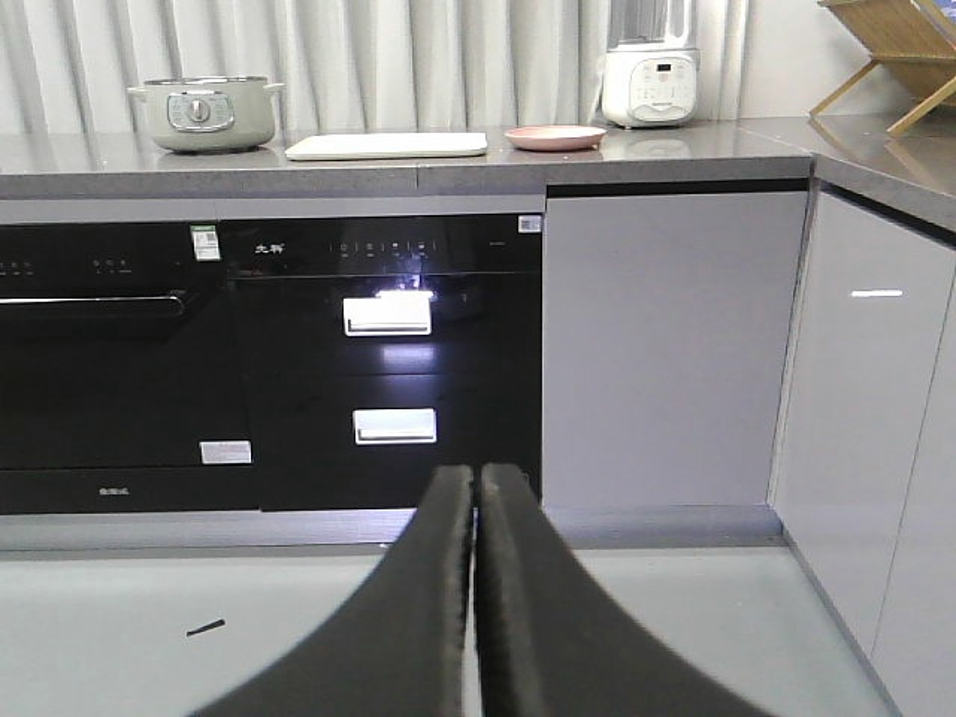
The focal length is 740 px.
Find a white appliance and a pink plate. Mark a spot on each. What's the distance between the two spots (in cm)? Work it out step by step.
White appliance: pixel (649, 90), depth ≈ 163.3 cm
Pink plate: pixel (548, 141), depth ≈ 136.2 cm
Difference in the image plane ≈ 30.5 cm
Depth difference = 163.3 - 136.2 = 27.1 cm
Straight-line distance = √(difference in the image plane² + depth difference²) = √(30.5² + 27.1²) = 40.8 cm
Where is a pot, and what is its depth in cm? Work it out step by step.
Location: (194, 112)
Edges: (205, 78), (205, 151)
Size in pixels = 151 - 78 = 73 px
Real size ≈ 13.5 cm
Distance from the camera = focal length × real size / size in pixels = 740 × 13.5 / 73 = 136.8 cm
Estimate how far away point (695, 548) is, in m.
1.582
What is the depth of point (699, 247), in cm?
133.4
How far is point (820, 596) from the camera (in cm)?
140.0
